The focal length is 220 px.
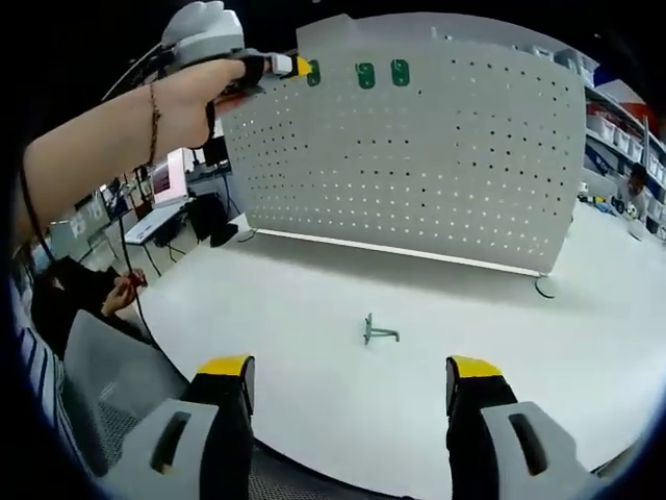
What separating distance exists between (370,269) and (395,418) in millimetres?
251

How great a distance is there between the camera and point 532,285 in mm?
281

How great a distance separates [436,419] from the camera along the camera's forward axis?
0.165 meters

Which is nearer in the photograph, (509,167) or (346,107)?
(509,167)

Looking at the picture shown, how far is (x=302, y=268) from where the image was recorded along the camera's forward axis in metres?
0.409

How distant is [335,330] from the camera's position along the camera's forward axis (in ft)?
0.930

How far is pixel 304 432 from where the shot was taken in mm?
170

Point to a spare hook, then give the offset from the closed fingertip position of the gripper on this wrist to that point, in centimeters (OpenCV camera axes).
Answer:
(379, 331), offset (3.1, 4.2, 14.2)

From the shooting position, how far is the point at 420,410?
0.581 feet

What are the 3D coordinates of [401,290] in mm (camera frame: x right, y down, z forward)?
(85, 52, 330)

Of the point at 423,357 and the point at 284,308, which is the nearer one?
the point at 423,357

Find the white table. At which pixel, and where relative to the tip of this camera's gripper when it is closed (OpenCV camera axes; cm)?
(312, 313), offset (-6.0, 2.8, 18.6)

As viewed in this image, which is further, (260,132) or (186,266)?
(186,266)

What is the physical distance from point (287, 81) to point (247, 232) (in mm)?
410

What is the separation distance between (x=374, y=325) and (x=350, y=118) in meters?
0.312

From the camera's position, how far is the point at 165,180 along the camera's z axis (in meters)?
0.610

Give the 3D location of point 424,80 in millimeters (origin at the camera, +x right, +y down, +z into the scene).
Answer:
(108, -243, 219)

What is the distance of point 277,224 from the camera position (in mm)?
510

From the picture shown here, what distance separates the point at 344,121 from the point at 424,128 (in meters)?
0.125
